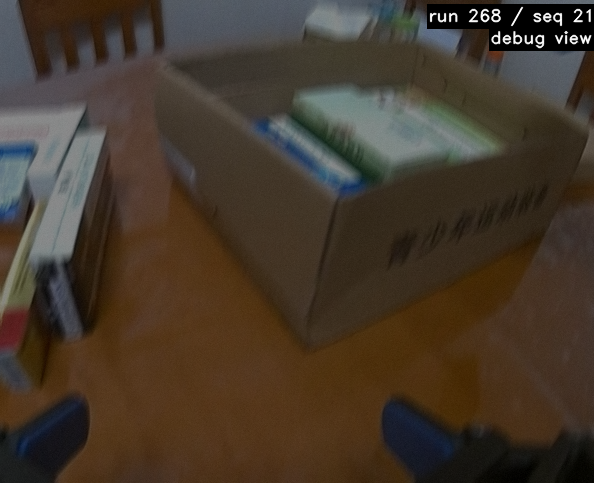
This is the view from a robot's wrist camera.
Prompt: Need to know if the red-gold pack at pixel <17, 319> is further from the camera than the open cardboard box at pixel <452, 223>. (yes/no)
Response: no

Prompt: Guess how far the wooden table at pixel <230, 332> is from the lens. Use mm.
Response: Looks like 265 mm.

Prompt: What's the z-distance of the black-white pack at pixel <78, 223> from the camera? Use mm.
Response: About 232 mm from the camera.

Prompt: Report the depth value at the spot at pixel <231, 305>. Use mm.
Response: It's roughly 282 mm from the lens.

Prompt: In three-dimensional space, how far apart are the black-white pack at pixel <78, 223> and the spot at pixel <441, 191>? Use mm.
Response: About 203 mm.

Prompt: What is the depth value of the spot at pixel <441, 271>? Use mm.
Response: Estimated at 299 mm.

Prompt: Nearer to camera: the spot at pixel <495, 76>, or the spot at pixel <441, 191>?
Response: The spot at pixel <441, 191>, I think.

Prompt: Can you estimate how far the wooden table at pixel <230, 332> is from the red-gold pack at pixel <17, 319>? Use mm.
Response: They're about 126 mm apart.

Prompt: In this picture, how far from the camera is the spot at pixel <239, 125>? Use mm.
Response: About 239 mm.

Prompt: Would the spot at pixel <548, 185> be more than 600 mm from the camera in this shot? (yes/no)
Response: no

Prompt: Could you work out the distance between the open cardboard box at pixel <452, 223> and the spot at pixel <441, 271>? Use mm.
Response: Approximately 44 mm.

